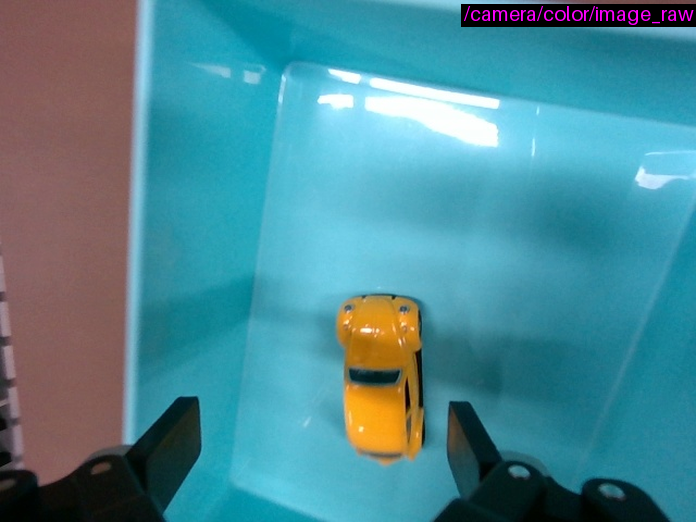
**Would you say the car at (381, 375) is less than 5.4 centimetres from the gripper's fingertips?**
No.

